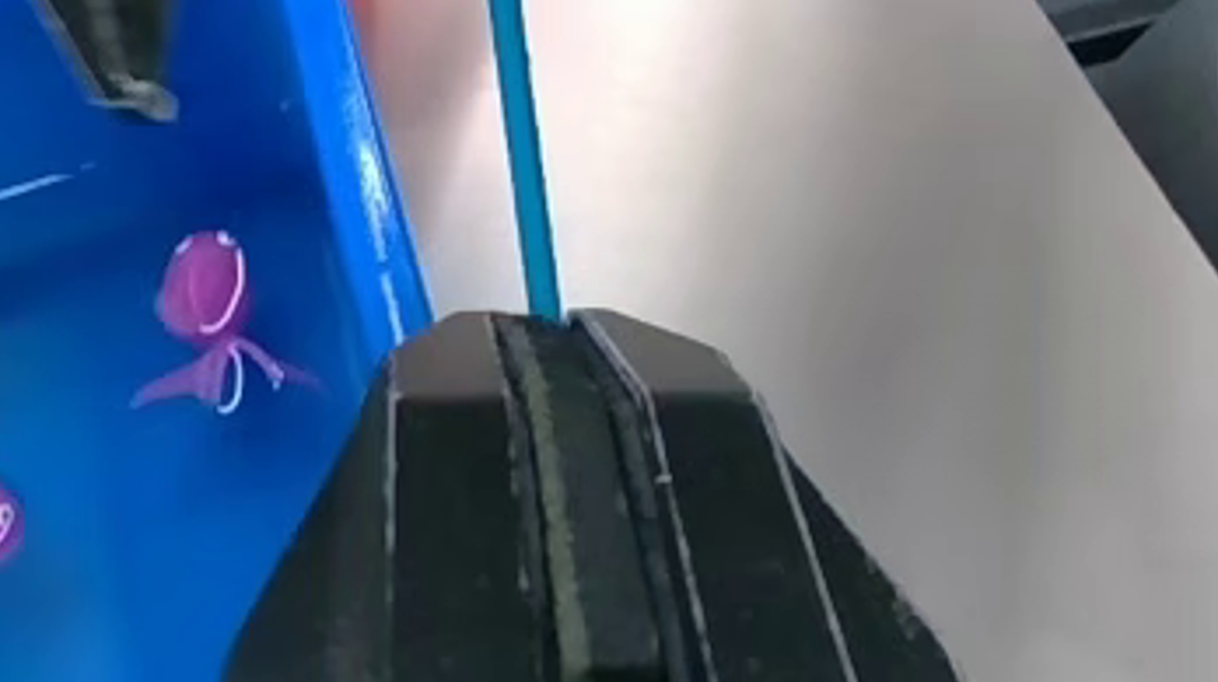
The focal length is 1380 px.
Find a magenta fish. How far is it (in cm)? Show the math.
Location: (204, 295)
Endpoints: (223, 414), (237, 244)
Span in pixels = sqrt((237 - 223)^2 + (414 - 244)^2) = 171 px
Actual span ≈ 3.3 cm
Depth = focal length * actual span / span in pixels = 1380 * 3.3 / 171 = 26.6 cm
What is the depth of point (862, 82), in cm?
31.7
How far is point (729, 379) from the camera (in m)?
0.075
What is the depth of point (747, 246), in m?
0.301
